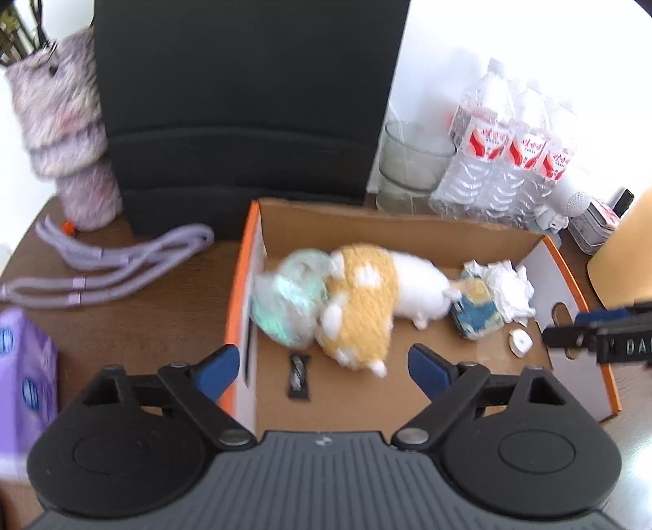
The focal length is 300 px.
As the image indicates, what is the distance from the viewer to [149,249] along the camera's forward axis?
9.85 inches

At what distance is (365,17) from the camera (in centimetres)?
15.3

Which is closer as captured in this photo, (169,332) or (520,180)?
(169,332)

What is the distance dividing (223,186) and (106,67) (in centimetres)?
16.7

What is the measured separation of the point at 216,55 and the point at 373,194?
0.26 m

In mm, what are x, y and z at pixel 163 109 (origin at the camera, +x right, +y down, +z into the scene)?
(-136, -138, 203)

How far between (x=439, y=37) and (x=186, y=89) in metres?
0.26

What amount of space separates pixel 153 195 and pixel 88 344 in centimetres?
16.1

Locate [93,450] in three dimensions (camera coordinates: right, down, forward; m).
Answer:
(-0.048, 0.037, 0.041)

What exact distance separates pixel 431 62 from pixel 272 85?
19.8cm

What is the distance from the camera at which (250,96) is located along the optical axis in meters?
0.20

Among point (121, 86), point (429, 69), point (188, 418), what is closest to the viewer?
point (188, 418)

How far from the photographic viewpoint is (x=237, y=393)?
15.9 centimetres

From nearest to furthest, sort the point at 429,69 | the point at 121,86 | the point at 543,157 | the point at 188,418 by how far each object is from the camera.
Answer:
the point at 188,418 < the point at 121,86 < the point at 429,69 < the point at 543,157

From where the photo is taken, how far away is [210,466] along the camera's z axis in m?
0.05

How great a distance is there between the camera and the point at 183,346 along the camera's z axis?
23.5 centimetres

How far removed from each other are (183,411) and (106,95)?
0.27m

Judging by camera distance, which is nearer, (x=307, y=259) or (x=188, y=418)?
(x=188, y=418)

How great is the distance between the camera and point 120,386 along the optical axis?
71mm

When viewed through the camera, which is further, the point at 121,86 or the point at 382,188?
the point at 382,188

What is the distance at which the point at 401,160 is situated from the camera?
1.004 feet

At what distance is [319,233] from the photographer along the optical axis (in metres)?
0.28

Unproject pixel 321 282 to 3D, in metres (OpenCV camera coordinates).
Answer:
(-0.002, 0.007, 0.221)
